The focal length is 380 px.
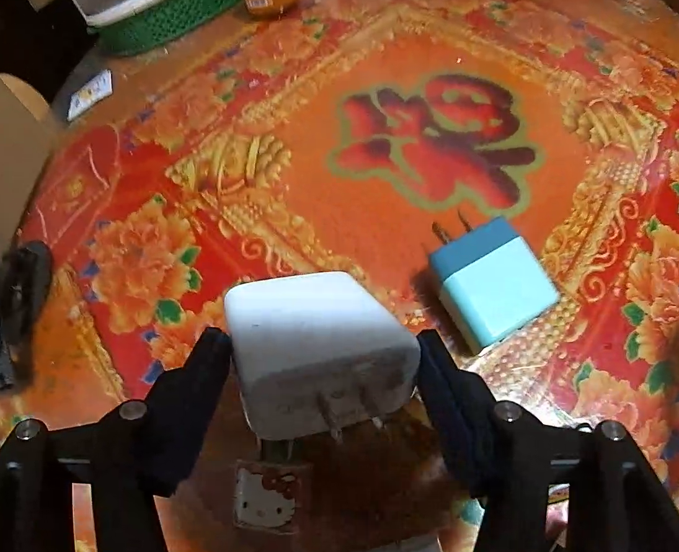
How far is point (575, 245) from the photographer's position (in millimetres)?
179

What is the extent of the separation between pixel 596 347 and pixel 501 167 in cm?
11.7

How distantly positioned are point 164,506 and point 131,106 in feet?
1.139

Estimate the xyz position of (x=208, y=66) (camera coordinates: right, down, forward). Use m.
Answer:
(-0.125, -0.199, 0.312)

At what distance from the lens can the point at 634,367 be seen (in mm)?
146

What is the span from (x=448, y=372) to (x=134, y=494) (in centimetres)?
7.8

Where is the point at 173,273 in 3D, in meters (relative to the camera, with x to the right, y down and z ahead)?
(-0.101, 0.000, 0.218)

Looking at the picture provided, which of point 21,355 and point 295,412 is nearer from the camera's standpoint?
point 295,412

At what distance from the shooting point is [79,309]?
22.1cm

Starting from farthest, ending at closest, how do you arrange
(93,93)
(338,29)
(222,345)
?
1. (93,93)
2. (338,29)
3. (222,345)

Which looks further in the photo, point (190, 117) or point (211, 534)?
point (190, 117)

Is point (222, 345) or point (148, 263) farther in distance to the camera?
point (148, 263)

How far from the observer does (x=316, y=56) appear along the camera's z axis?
0.284 meters

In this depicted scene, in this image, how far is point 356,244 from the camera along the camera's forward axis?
0.204 meters

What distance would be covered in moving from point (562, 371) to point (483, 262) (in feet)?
0.227

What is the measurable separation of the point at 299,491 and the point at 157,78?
386 mm

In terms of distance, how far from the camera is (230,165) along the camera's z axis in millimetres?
246

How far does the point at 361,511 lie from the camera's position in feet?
0.490

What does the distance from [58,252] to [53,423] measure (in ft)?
0.454

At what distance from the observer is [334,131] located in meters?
0.242

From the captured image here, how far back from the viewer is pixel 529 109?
0.728ft

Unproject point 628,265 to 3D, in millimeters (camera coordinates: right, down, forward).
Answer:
(159, -1, 167)

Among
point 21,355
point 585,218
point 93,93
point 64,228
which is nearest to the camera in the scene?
point 585,218
